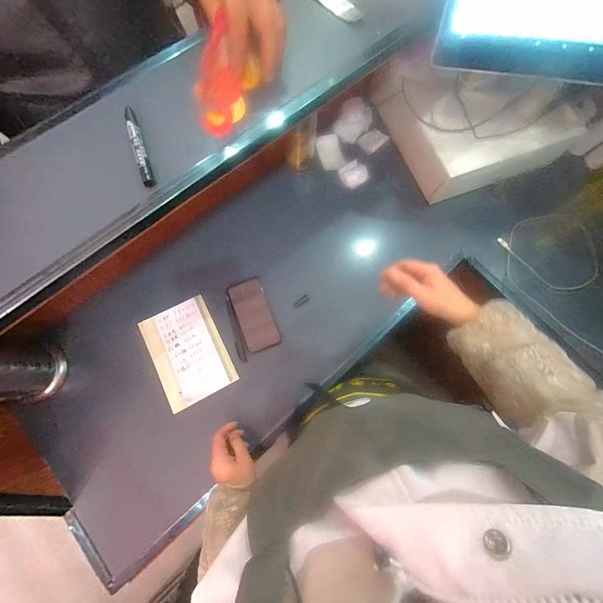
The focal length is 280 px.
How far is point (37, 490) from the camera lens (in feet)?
1.581

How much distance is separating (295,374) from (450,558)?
0.448 meters

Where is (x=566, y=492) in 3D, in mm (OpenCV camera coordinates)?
(163, 117, 171)

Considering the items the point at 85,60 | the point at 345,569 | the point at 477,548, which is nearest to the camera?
the point at 477,548

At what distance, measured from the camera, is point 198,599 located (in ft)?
0.646

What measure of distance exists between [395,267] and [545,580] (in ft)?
1.114

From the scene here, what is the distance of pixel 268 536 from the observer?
21.4cm

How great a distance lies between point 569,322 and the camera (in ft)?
2.165

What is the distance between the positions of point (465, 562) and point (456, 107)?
739 millimetres

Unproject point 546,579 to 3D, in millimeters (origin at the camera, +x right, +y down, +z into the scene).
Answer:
(102, 116, 116)

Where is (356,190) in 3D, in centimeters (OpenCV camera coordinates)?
(13.3, -26.8, 67.3)

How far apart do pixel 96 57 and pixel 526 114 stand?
0.757m

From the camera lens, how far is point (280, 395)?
0.564 metres

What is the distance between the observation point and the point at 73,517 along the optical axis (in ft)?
1.638

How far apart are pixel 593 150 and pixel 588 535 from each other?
95.5 cm

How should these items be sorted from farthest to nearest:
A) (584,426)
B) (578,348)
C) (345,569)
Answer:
(578,348), (584,426), (345,569)

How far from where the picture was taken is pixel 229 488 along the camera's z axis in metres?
0.414

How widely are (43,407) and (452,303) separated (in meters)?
0.735

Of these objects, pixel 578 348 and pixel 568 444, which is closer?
pixel 568 444

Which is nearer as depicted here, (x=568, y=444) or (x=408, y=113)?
(x=568, y=444)

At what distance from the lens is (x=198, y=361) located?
558 mm

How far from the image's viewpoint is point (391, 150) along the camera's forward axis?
2.192ft

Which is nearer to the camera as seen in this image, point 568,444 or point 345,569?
point 345,569
